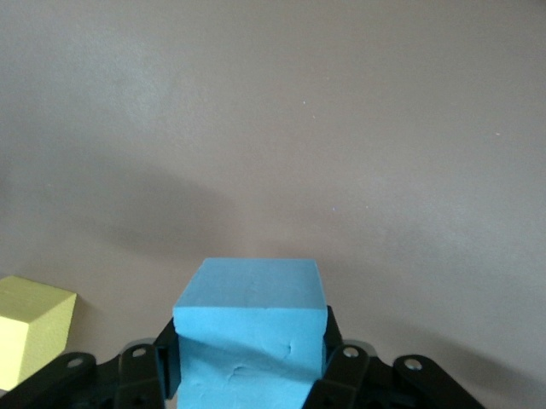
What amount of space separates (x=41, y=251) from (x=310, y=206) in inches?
9.88

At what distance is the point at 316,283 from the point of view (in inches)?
5.92

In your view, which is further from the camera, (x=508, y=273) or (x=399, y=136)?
(x=508, y=273)

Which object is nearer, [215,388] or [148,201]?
[215,388]

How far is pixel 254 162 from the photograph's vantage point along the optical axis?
0.291 m

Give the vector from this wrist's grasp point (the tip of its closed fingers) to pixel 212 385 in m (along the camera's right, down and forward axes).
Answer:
(-0.015, 0.009, -0.033)

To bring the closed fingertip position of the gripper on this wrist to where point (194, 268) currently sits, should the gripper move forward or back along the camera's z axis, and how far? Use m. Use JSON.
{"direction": "forward", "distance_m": 0.142}

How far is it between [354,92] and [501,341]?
11.01 inches

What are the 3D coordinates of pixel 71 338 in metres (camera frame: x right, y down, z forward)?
(-0.197, 0.126, 0.316)

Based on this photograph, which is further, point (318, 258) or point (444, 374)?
point (318, 258)

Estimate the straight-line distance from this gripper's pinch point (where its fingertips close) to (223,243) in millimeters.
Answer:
146

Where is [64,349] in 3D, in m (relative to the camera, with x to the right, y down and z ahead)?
(-0.204, 0.137, 0.315)

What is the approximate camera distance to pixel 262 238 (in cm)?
30.2

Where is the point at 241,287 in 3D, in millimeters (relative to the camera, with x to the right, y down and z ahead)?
(-15, 35, 144)

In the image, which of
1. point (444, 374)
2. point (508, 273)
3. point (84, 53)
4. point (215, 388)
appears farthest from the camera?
point (508, 273)

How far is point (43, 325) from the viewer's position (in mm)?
270

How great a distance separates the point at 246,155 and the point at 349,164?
0.091 metres

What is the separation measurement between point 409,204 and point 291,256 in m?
0.117

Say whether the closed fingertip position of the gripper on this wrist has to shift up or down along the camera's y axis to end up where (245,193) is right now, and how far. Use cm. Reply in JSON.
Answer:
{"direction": "up", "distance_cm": 7.5}

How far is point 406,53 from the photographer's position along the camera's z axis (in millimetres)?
279

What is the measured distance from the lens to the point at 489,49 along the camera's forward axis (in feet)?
0.917

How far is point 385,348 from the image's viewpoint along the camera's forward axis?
321 millimetres

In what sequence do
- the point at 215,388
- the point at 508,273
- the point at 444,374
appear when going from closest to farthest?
the point at 444,374
the point at 215,388
the point at 508,273

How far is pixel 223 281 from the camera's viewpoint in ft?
0.491

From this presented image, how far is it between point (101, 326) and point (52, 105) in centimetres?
20.7

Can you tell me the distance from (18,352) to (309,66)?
0.325m

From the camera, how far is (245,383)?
0.432 ft
